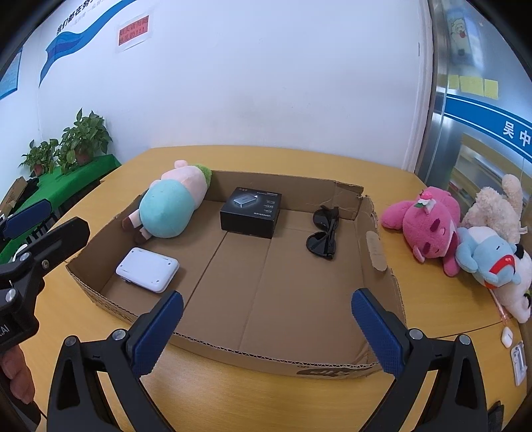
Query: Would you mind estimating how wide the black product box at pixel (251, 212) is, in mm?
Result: It's about 103 millimeters across.
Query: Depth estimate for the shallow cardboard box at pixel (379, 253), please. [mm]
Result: I'd say 252 millimeters.
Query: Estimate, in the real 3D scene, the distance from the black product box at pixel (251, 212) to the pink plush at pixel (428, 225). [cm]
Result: approx 33.7 centimeters
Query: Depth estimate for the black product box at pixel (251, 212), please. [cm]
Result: Roughly 35.8 centimeters from the viewpoint.
